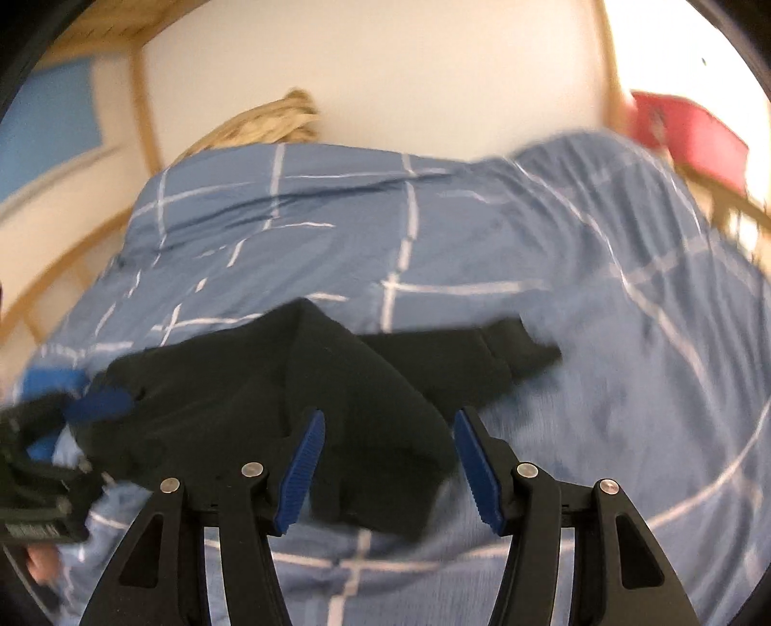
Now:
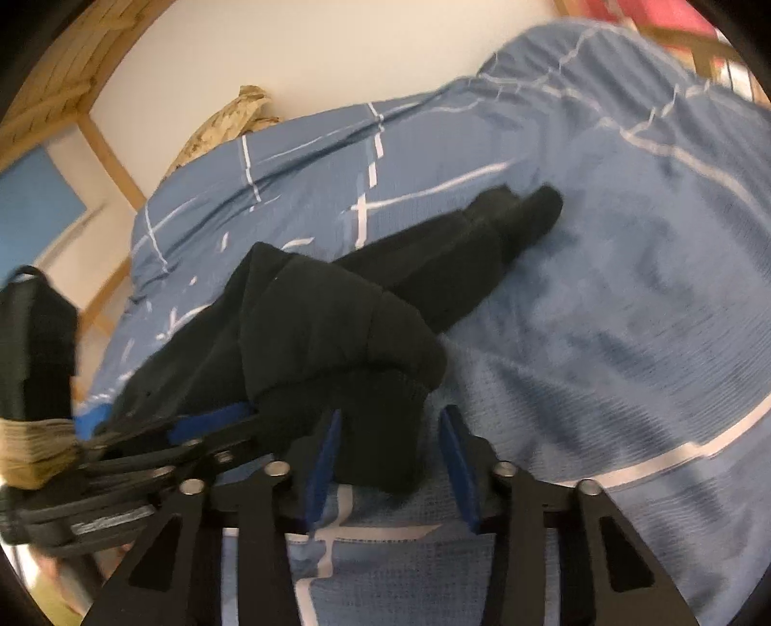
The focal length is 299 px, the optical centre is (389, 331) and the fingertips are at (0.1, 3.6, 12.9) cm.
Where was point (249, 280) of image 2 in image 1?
[299, 339]
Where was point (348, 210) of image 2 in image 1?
[379, 283]
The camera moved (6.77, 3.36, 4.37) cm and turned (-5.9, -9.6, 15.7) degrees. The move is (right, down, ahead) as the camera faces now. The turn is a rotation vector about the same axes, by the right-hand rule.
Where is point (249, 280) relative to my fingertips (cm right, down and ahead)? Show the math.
In image 1: (299, 339)
Lens distortion: too large to triangulate
Depth by eye ≈ 19.0 cm
Right of the camera ≈ -9.7 cm
Down from the camera ≈ -3.6 cm
From the fingertips = (right, down, depth) − fingertips = (-9.7, -3.6, 19.0) − (0.1, 3.6, 12.9) = (-9.8, -7.2, 6.1) cm
Would the fingertips close on that exact spot? no
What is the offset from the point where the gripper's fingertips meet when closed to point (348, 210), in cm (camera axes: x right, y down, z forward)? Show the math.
In image 1: (379, 283)
Lens distortion: small
With the camera's turn undone = (379, 283) rotated by (5.9, 9.6, -15.7) degrees = (412, 249)
Parallax in x = 412 − 348 = 64 px
Pixels from centre = 412 − 389 = 23 px
Depth = (focal length × move right − pixels from centre × move ahead) / parallax = (299 × 6.77 − 23 × 4.37) / 64 = (2024.23 − 100.51) / 64 = 1923.72 / 64 = 30.1 cm
Right of the camera ≈ -4.4 cm
Down from the camera ≈ -13.1 cm
From the fingertips = (right, down, depth) − fingertips = (-4.4, -13.1, 30.1) − (0.1, 3.6, 12.9) = (-4.5, -16.7, 17.2) cm
Would the fingertips close on that exact spot? no
